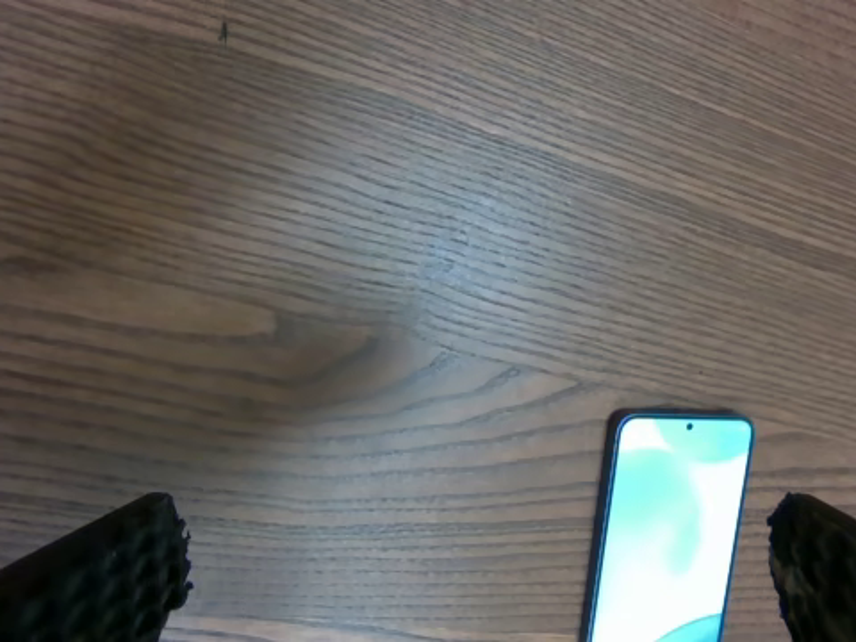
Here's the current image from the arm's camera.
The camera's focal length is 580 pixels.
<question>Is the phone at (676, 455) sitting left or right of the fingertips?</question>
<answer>right</answer>
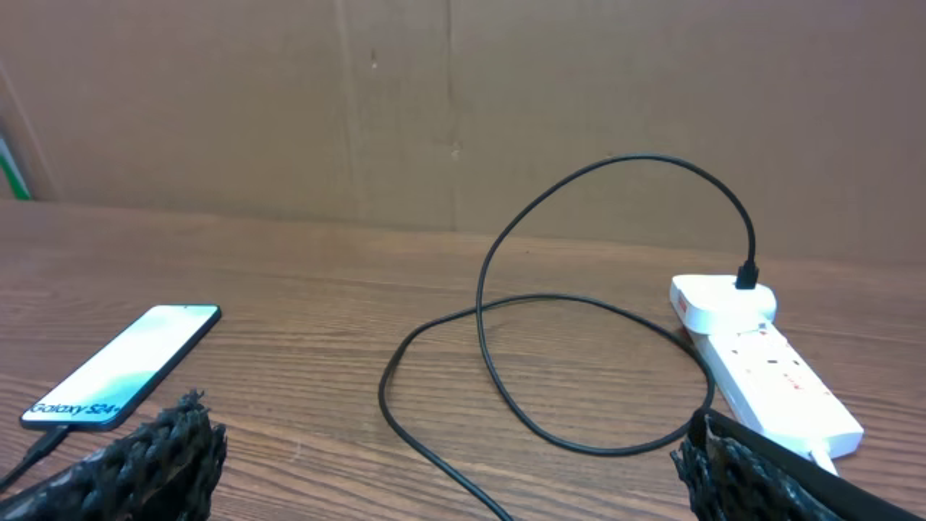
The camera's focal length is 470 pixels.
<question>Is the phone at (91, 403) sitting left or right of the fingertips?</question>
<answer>left</answer>
